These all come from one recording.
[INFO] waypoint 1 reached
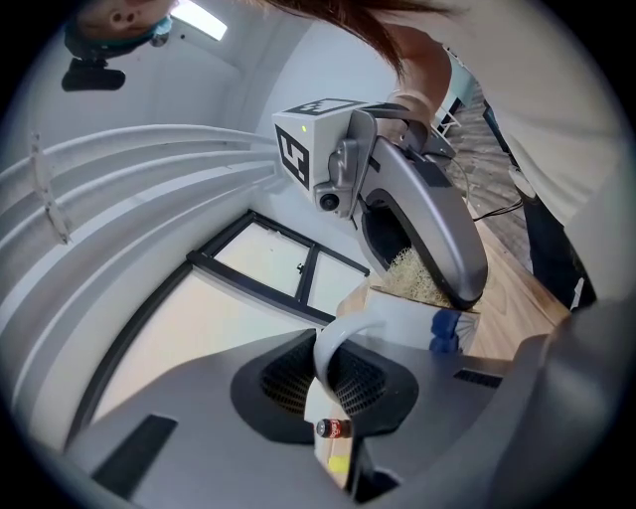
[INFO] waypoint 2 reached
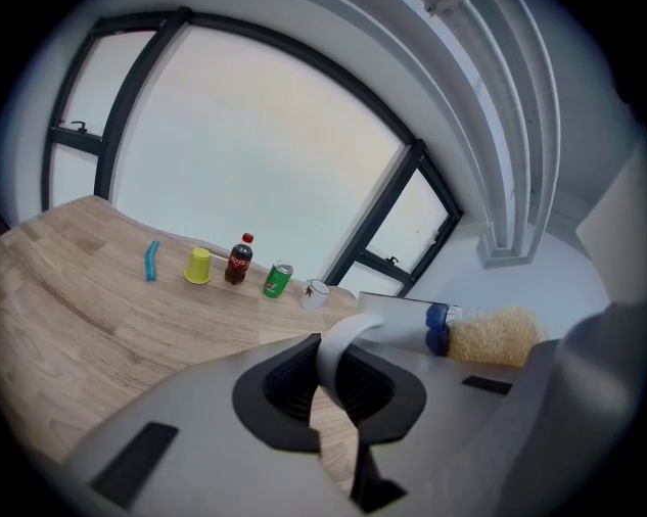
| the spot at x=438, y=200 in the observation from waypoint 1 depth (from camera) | 7.1 centimetres. |
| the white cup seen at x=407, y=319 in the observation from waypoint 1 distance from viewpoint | 6.4 centimetres. |
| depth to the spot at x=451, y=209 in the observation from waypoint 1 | 6.9 centimetres. |
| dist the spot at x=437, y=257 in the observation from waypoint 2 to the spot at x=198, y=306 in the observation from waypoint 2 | 175.1 centimetres. |
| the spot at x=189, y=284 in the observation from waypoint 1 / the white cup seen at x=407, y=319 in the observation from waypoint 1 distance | 118.5 centimetres. |
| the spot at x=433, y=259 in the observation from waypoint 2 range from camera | 135.4 centimetres. |
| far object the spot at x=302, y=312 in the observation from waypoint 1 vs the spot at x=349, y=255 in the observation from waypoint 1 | The spot at x=349, y=255 in the observation from waypoint 1. |
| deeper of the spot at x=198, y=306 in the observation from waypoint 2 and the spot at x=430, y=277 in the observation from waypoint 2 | The spot at x=430, y=277 in the observation from waypoint 2. |
